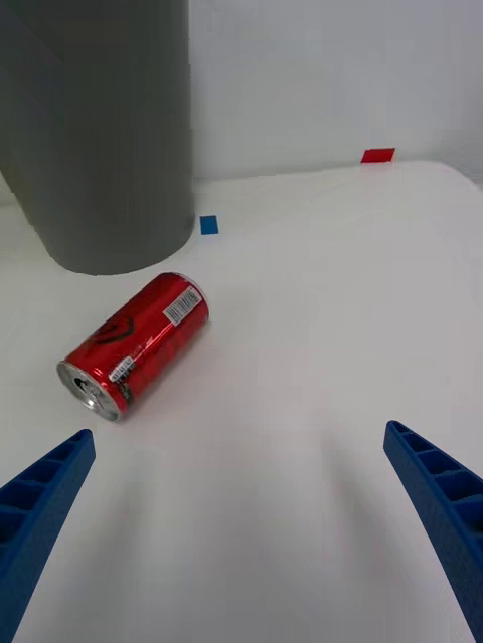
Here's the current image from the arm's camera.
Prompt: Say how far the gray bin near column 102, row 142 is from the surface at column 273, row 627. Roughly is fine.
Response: 31 centimetres

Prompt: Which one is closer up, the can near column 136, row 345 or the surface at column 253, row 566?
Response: The surface at column 253, row 566

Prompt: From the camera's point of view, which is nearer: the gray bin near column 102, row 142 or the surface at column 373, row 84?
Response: The gray bin near column 102, row 142

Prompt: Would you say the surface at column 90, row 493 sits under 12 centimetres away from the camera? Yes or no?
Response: No

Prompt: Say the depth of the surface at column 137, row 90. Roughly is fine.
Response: 27 centimetres

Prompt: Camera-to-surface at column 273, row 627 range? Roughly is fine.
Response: 18 centimetres

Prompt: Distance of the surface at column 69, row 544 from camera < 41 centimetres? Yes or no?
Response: Yes

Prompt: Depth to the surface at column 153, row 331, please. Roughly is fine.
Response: 26 centimetres

